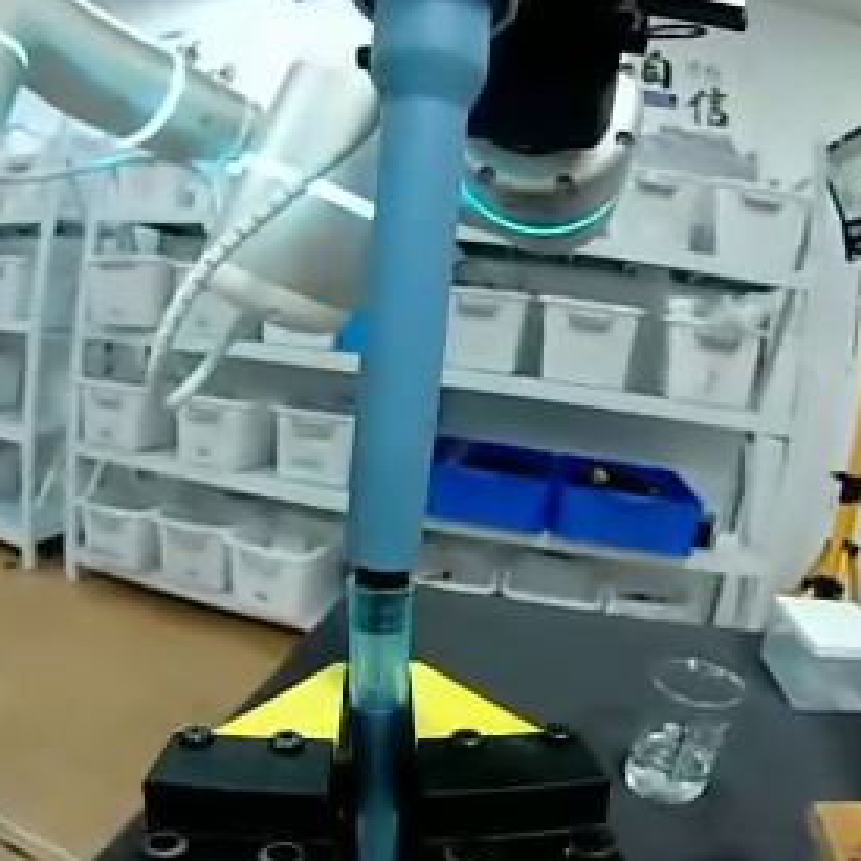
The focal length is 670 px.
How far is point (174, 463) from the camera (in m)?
2.106
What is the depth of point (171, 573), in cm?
214.4
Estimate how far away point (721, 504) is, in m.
2.169
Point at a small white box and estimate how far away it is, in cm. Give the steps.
Position in the image: (589, 334)
Opposite edges: (582, 385), (593, 304)
Size in the image = √((593 − 582)² + (385 − 304)²) = 82 px
Physical size ≈ 22.7 cm
Distance = focal length × physical size / size in the image = 670 × 22.7 / 82 = 185.5 cm
